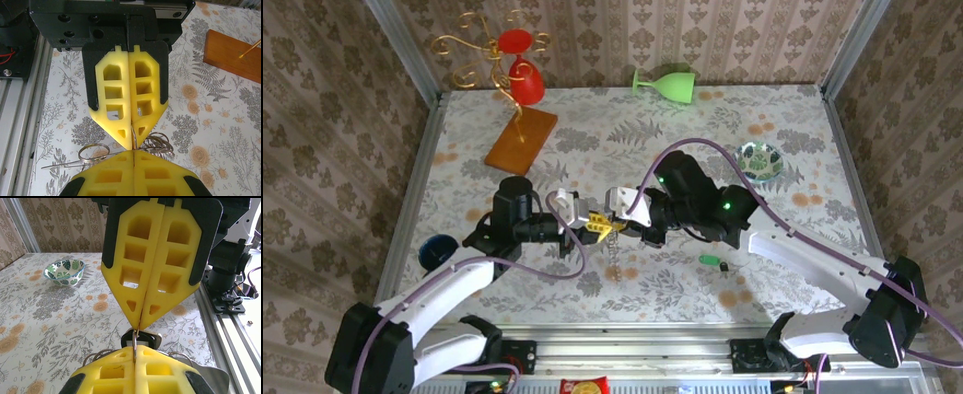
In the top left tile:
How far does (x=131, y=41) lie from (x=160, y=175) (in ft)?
0.24

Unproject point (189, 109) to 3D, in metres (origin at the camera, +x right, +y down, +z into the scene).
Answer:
(0.132, 0.026, 0.363)

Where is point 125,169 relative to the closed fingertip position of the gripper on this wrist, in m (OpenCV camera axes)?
(-0.004, -0.005, -0.024)

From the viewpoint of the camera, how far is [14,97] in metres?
0.31

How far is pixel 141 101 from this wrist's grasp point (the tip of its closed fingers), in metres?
0.04

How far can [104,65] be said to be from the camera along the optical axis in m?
0.09

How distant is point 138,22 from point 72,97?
26.7cm

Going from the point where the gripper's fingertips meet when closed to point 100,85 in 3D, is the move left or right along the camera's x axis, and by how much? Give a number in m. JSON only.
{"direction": "left", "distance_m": 0.019}

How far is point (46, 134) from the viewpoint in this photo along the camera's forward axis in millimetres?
288

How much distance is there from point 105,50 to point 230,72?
44.7 cm

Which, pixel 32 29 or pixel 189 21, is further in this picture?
pixel 189 21

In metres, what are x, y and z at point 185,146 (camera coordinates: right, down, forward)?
(0.110, 0.099, 0.324)

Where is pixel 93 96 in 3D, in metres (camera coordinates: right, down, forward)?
(-0.023, -0.001, 0.094)

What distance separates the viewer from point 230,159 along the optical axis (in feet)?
1.08

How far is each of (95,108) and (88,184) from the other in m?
0.04

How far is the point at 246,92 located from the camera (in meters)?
0.41

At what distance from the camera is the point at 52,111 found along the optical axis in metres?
0.31

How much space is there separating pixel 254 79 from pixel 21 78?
57.0cm

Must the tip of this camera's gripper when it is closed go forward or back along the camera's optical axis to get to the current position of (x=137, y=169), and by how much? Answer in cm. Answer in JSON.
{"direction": "back", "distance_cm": 2.5}

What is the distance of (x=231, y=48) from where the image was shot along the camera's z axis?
452 millimetres

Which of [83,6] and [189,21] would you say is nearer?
[83,6]

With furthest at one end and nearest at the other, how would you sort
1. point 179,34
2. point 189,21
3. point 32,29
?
point 189,21, point 32,29, point 179,34

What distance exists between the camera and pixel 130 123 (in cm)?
9.9

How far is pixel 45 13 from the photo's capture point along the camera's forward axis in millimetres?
85

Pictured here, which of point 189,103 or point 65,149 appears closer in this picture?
point 65,149

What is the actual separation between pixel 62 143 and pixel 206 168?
0.28 m

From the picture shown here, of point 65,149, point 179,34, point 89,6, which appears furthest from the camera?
point 65,149
